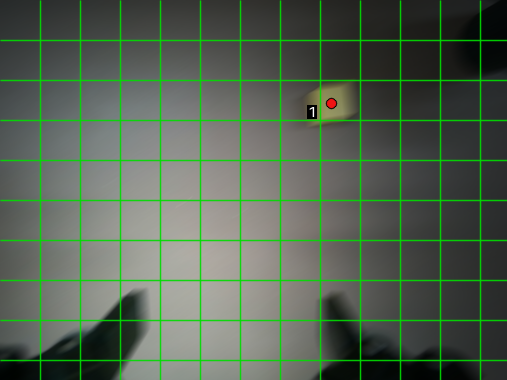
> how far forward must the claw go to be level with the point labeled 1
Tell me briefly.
Around 306mm forward.
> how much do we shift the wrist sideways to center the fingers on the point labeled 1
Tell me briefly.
126mm to the right to line up with the point labeled 1.
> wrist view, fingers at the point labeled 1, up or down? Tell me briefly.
Up from the camera's view.
